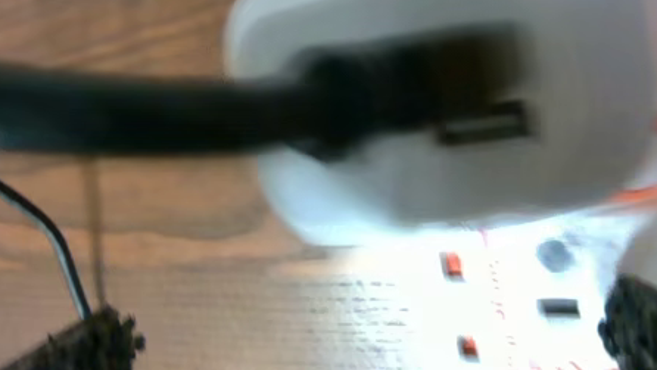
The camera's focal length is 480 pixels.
camera range to the spot at pixel x=458, y=0 = 6 centimeters.
estimated depth of the spot at pixel x=326, y=30 = 7 centimeters.
the spot at pixel x=262, y=221 range from camera = 17 centimeters.
the spot at pixel x=612, y=36 camera range = 6 centimeters.
depth to the spot at pixel x=470, y=325 = 12 centimeters.
